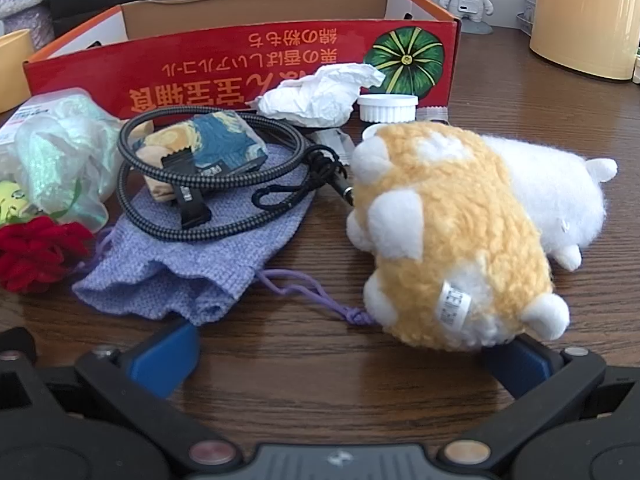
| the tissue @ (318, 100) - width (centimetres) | 3.6 |
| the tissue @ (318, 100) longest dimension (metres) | 0.072 |
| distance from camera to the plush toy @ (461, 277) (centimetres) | 10.2 |
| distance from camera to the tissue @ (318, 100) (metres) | 0.255 |
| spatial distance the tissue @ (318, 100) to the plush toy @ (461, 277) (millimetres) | 181 |
